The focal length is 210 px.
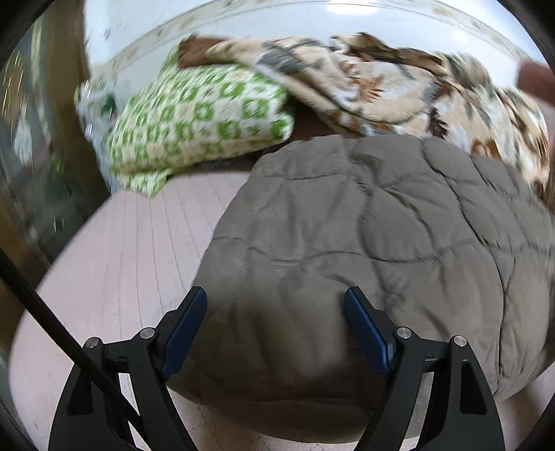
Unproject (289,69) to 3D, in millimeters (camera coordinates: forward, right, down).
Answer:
(298, 23, -284)

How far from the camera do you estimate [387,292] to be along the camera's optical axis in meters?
0.113

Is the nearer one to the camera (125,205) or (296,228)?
(296,228)

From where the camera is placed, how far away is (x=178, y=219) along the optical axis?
35.6 centimetres

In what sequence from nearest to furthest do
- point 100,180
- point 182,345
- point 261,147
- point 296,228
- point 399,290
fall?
point 182,345
point 399,290
point 296,228
point 261,147
point 100,180

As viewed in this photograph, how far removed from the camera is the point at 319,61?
0.339 m

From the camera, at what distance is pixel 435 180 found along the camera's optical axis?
6.41 inches

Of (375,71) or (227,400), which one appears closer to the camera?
(227,400)

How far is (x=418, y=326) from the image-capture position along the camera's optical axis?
9.4 cm

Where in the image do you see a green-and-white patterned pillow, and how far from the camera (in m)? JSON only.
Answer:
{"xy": [197, 121], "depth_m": 0.336}

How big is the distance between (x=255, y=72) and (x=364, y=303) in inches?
15.79

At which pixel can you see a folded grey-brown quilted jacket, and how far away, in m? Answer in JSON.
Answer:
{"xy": [364, 236], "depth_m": 0.143}

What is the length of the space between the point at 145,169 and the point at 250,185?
0.381 meters

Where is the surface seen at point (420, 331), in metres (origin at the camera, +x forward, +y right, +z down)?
(0.093, 0.083, 0.057)

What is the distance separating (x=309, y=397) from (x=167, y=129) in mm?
463

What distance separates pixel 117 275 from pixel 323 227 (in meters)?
0.313

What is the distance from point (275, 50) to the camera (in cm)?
29.7

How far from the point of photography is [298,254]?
0.505ft

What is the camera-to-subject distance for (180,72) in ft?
1.259
